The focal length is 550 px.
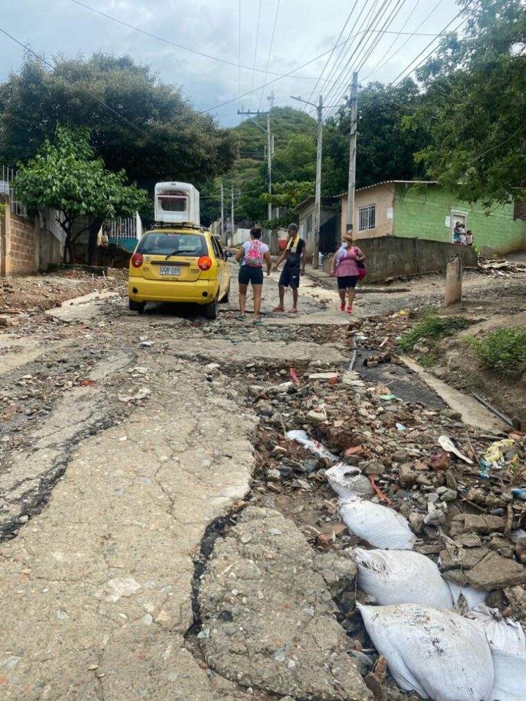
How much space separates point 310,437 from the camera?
13.5 feet

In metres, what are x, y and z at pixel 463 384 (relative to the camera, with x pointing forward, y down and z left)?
(5.50, 0.34, -2.01)

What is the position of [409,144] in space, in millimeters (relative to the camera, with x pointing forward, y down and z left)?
(25797, -9709, -6914)

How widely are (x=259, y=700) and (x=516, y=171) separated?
981 cm

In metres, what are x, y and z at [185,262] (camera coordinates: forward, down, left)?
(8.50, -1.37, 1.20)

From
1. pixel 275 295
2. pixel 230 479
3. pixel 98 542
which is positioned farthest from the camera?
pixel 275 295

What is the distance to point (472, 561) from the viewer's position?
8.46ft

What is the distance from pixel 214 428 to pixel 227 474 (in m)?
0.77

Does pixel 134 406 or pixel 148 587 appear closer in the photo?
pixel 148 587

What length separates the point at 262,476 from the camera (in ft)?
11.4

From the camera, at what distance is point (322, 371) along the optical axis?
5.80 meters

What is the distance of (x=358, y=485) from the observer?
336 cm

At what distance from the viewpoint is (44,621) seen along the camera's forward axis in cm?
201

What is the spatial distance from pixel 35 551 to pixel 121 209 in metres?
16.8

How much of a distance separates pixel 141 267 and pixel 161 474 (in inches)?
232

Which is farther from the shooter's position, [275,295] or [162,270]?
[275,295]

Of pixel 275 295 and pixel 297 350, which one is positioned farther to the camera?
pixel 275 295

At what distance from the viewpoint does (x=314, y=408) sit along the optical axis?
4566 mm

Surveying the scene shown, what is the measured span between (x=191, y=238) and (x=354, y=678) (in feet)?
24.9

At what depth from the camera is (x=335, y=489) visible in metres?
3.37

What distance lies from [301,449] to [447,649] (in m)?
2.02

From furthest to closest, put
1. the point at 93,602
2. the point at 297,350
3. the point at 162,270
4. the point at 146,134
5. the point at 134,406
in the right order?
the point at 146,134 → the point at 162,270 → the point at 297,350 → the point at 134,406 → the point at 93,602

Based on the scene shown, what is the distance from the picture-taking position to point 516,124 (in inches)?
320
